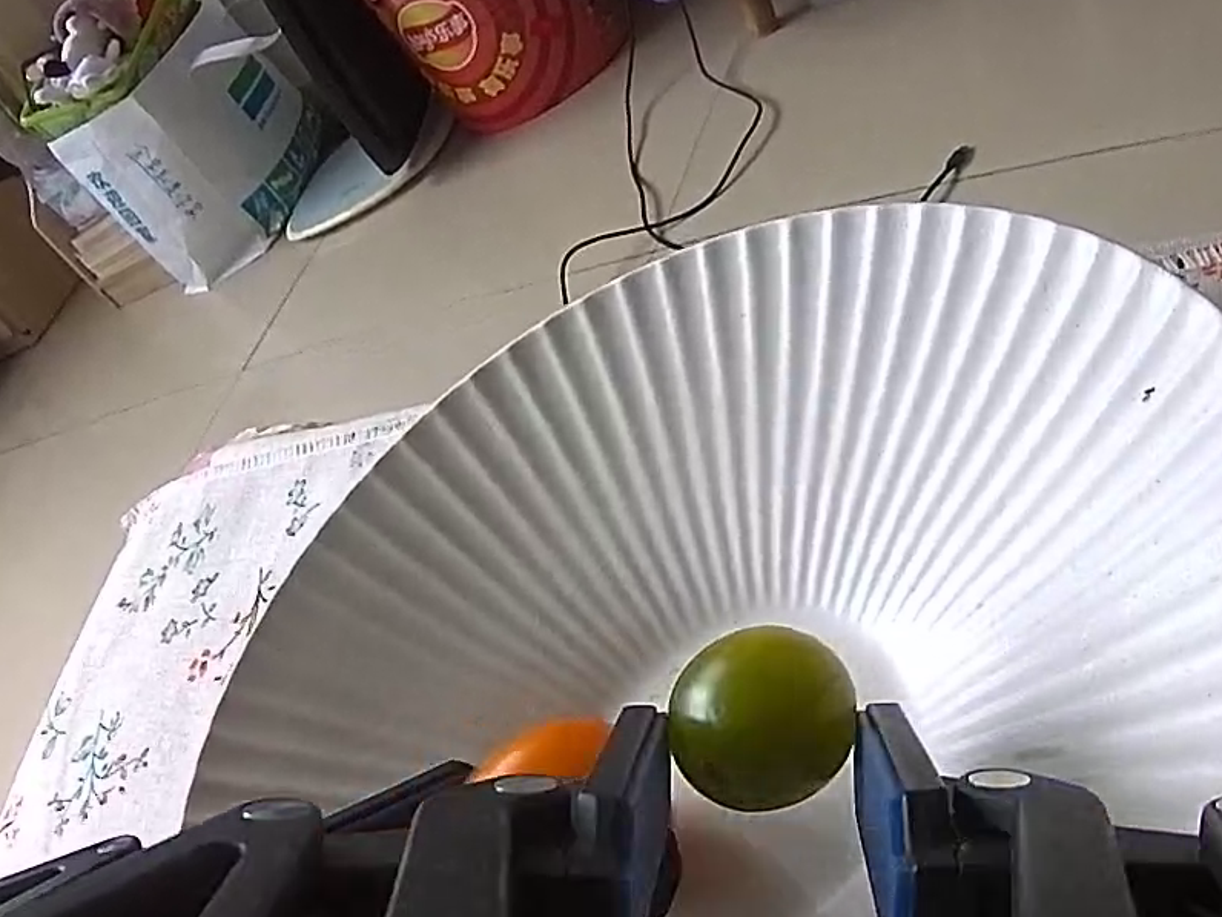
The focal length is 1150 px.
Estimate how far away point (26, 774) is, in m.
0.316
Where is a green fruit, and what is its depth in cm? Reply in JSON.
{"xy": [763, 719], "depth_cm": 12.9}
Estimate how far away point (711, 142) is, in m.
0.972
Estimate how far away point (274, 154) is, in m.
1.348
